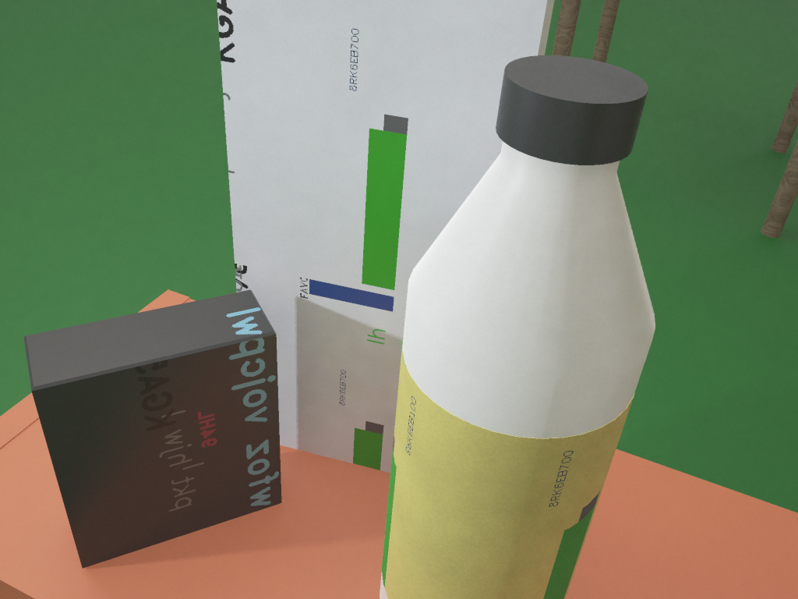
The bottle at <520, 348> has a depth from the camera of 16 cm.
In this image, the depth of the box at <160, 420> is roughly 24 cm.
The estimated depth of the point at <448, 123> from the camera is 22 cm.
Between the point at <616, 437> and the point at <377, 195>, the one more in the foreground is the point at <616, 437>.
